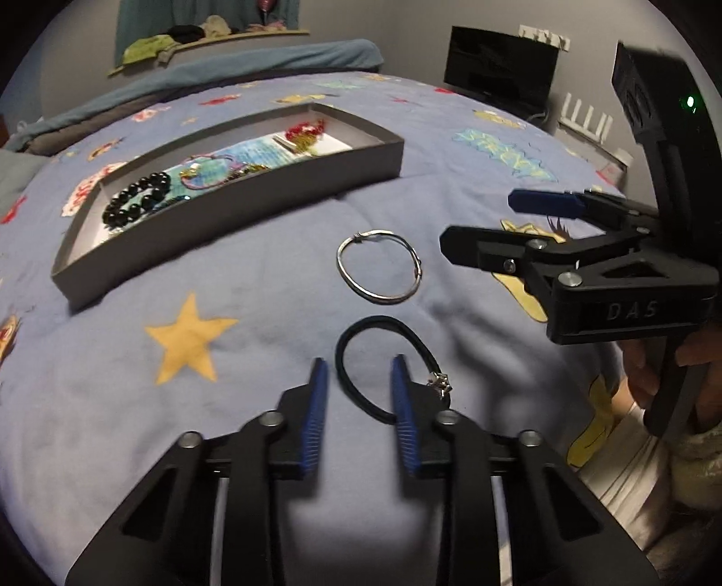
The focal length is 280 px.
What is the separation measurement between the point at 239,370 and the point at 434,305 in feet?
0.34

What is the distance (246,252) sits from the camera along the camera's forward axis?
15.6 cm

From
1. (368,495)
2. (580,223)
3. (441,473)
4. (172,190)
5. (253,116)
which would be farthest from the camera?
(253,116)

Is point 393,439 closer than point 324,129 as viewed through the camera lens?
Yes

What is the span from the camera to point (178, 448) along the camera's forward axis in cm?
6.0

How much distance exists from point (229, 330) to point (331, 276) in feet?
0.20

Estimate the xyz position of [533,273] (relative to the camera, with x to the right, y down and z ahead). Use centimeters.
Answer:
(5.7, -0.8, 7.9)

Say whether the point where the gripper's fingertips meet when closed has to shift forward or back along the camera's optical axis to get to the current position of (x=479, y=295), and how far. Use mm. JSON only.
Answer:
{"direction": "forward", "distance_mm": 20}

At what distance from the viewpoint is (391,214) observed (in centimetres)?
18.3

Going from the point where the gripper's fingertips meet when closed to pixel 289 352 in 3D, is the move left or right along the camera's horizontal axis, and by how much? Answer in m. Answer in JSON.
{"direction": "left", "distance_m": 0.033}

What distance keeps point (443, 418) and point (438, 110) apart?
597 mm

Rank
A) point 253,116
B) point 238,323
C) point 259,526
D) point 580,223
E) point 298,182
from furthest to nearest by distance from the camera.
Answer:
1. point 253,116
2. point 580,223
3. point 298,182
4. point 238,323
5. point 259,526

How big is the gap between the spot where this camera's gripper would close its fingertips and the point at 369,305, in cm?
3.3

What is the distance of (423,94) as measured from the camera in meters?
0.61

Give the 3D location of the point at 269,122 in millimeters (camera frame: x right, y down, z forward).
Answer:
(-114, -219, 283)

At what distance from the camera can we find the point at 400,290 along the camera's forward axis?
0.486 ft

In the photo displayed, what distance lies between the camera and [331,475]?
97 millimetres

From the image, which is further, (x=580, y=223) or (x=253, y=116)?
(x=253, y=116)

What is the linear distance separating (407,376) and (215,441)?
7.5 centimetres

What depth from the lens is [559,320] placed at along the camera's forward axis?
0.207 ft

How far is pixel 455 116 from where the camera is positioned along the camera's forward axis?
44.1 centimetres

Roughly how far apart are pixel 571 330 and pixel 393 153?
0.19 m

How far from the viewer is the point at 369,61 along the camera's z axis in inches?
37.05

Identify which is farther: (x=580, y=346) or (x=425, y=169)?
(x=425, y=169)

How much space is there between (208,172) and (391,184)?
0.19 metres

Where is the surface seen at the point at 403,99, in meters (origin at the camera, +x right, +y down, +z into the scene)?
(0.097, -0.457, 0.515)

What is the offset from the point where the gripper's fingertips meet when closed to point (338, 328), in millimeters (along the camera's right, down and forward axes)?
(-11, -20, 2)
